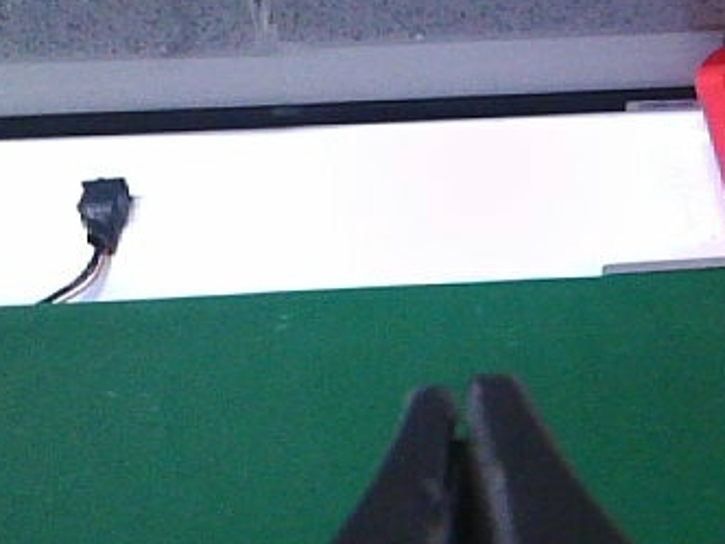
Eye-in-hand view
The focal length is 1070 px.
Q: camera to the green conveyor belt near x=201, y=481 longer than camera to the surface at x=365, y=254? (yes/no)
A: No
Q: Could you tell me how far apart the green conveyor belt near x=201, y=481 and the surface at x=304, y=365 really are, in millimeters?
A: Roughly 49 mm.
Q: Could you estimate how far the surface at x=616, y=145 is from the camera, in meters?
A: Maybe 0.518 m.
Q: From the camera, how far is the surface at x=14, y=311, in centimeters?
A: Looks like 39.7 cm.
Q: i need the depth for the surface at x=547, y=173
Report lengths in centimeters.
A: I'd estimate 51.1 cm.
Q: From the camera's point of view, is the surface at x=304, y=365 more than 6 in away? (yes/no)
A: Yes
